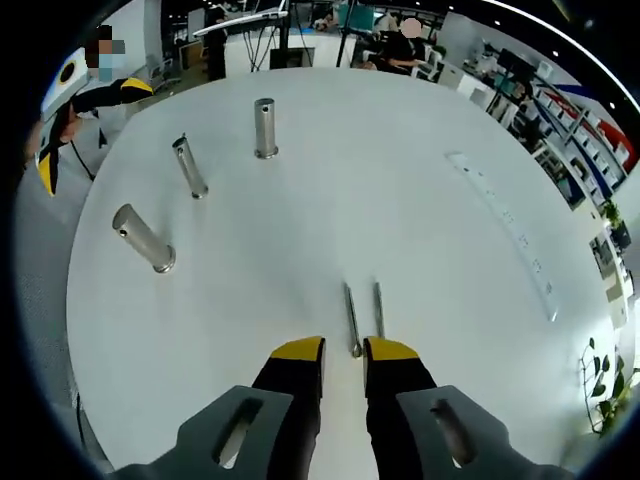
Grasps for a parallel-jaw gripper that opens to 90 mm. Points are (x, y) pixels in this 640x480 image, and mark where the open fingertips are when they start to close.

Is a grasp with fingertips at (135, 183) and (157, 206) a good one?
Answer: No

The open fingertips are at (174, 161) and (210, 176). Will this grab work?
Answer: Yes

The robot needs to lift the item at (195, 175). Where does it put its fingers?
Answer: [[172, 179], [206, 159]]

